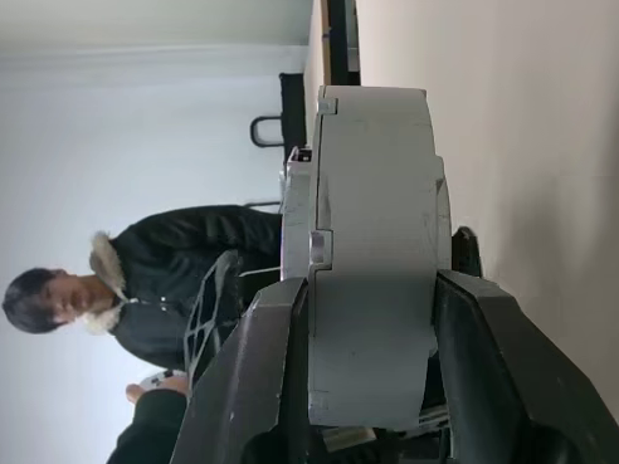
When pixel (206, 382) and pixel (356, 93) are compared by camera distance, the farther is pixel (356, 93).
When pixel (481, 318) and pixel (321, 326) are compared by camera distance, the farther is pixel (321, 326).
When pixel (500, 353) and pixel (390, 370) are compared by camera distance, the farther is pixel (390, 370).
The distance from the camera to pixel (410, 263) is 9.6 cm.
